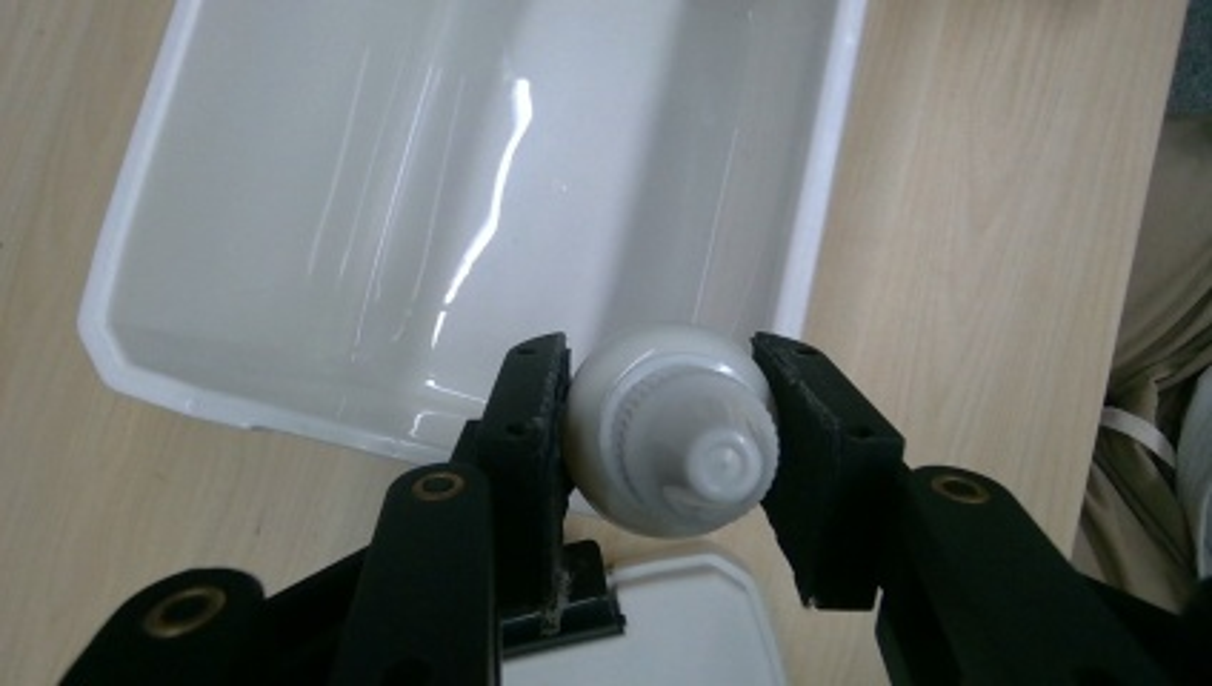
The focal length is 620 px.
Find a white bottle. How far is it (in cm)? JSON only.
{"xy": [670, 444], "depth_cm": 8.0}
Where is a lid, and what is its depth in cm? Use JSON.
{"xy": [696, 641], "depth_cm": 23.8}
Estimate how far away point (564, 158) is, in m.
0.29
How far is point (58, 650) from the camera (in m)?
0.28
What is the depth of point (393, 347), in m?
0.28
